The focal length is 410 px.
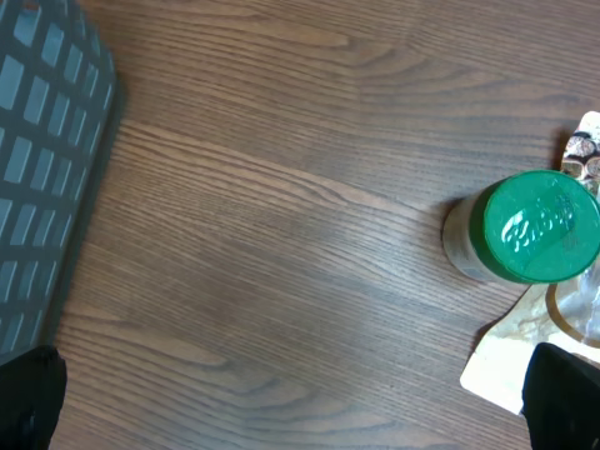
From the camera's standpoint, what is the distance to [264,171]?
334 mm

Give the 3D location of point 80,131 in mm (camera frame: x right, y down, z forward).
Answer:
(-153, -65, 275)

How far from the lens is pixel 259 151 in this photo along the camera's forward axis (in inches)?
13.26

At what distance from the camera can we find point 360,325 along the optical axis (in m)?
0.315

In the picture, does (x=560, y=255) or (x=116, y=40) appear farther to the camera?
(x=116, y=40)

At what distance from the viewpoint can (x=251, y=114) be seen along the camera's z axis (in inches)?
13.43

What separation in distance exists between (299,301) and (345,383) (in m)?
0.070

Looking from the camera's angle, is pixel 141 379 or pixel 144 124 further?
pixel 144 124

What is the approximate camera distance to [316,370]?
313 mm

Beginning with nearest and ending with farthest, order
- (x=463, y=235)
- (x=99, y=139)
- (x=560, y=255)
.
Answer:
(x=560, y=255) → (x=463, y=235) → (x=99, y=139)

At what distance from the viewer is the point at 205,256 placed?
1.079 feet

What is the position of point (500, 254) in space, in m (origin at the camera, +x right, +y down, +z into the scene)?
(0.112, 0.017, 0.232)

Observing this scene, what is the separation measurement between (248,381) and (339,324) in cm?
8.4

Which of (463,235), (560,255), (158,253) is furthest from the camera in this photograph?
(158,253)

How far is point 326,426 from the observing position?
12.11 inches

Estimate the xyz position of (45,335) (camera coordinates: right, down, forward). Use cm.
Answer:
(-20.1, 8.7, 30.8)

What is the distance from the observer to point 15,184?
22.1 cm

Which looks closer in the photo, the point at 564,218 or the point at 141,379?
the point at 564,218

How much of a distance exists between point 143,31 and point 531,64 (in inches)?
13.03

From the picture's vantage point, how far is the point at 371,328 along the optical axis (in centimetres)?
31.4

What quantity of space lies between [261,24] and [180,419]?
0.336 m

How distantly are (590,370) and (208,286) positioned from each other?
280mm

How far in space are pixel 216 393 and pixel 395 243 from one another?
18.3cm
